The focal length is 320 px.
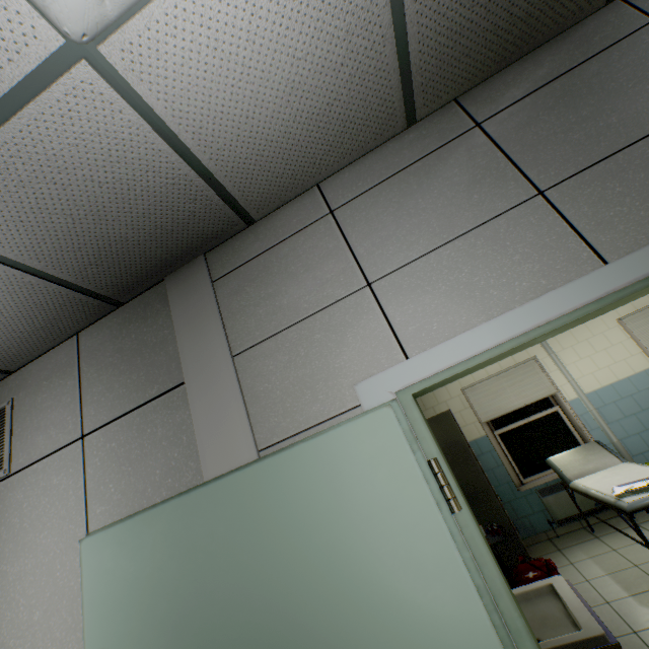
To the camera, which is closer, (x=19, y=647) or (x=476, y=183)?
(x=476, y=183)

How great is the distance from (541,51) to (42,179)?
232cm

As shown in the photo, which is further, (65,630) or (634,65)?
(65,630)

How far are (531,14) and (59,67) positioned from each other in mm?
1878

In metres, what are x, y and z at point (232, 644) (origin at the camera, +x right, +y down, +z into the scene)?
(-0.31, 1.09, 1.11)

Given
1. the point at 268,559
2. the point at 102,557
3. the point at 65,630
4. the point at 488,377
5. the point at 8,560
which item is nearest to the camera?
the point at 268,559

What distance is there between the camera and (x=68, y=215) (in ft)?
4.74

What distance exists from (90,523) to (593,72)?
3.25 metres

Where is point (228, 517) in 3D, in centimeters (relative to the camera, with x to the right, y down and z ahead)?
(-37, 74, 125)

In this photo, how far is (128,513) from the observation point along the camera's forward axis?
5.32ft

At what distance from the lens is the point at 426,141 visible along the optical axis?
165cm

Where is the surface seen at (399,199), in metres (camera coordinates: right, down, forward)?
(0.37, -0.62, 1.61)

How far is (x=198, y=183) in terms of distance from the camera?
1535 millimetres

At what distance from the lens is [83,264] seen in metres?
1.69

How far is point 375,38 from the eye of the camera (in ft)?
4.20

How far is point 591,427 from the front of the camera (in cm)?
504

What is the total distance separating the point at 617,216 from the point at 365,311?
3.40 ft

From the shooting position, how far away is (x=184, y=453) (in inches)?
63.5

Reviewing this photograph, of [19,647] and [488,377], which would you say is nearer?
[19,647]

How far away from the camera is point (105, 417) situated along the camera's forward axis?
6.11 ft

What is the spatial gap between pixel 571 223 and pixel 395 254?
2.28 feet

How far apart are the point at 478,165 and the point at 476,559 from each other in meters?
1.60

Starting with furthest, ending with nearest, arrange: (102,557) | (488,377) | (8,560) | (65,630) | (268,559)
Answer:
(488,377)
(8,560)
(65,630)
(102,557)
(268,559)
